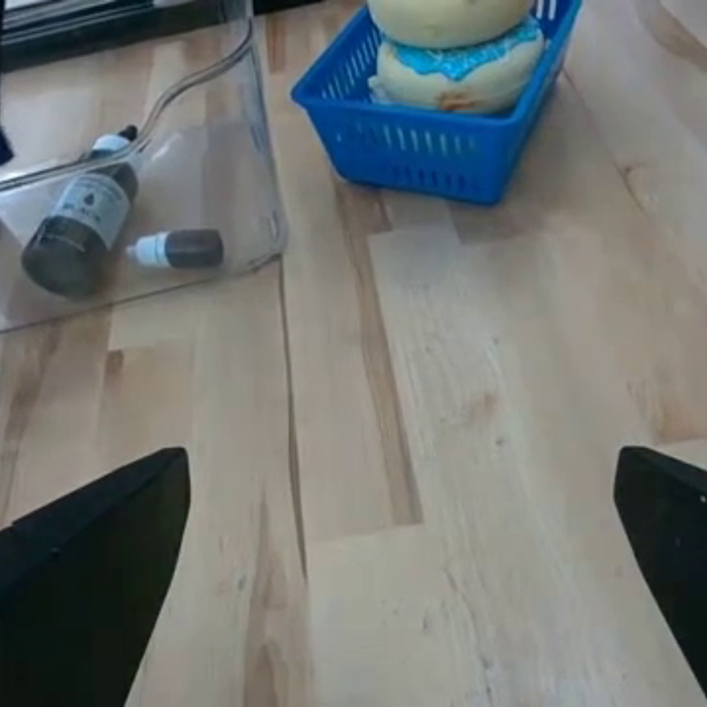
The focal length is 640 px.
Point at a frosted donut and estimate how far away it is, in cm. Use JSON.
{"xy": [468, 79], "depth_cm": 29.0}
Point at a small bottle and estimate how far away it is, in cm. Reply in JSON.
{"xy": [79, 228], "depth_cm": 27.8}
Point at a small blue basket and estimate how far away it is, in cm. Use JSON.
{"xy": [436, 154], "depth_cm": 30.1}
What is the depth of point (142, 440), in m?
0.267
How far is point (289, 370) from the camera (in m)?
0.277
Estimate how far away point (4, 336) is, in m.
0.319
